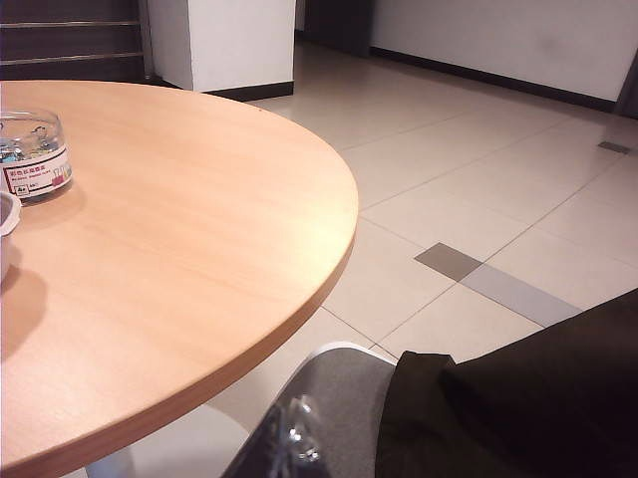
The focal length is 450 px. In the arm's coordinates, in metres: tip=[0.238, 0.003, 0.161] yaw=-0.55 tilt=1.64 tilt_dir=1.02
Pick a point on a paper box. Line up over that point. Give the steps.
Paper box: at (5, 234)
Where the gripper would land: below the image
Error right in the image ~ -0.206 m
Error up in the image ~ 0.199 m
Image right, in the arm's axes = (cos(yaw), sin(yaw)) = (cos(-0.55), sin(-0.55)) = (0.853, -0.523)
Image up, in the arm's axes = (-sin(yaw), cos(yaw)) = (0.523, 0.853)
Move = error right * image right + error up * image up = -0.206 * (0.853, -0.523) + 0.199 * (0.523, 0.853) = (-0.072, 0.277) m
New position = tip + move = (0.238, 0.003) + (-0.072, 0.277) = (0.166, 0.280) m
Distance to move = sqrt((-0.072)**2 + 0.277**2) = 0.286 m
Lined up before the move (within 0.02 m)? 0.286 >= 0.02, so no
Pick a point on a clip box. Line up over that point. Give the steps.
Clip box: at (32, 153)
Where the gripper would land: below the image
Error right in the image ~ -0.269 m
Error up in the image ~ 0.339 m
Image right, in the arm's axes = (cos(yaw), sin(yaw)) = (cos(-0.55), sin(-0.55)) = (0.853, -0.523)
Image up, in the arm's axes = (-sin(yaw), cos(yaw)) = (0.523, 0.853)
Move = error right * image right + error up * image up = -0.269 * (0.853, -0.523) + 0.339 * (0.523, 0.853) = (-0.052, 0.430) m
New position = tip + move = (0.238, 0.003) + (-0.052, 0.430) = (0.186, 0.433) m
Distance to move = sqrt((-0.052)**2 + 0.430**2) = 0.433 m
Lined up before the move (within 0.02 m)? 0.433 >= 0.02, so no
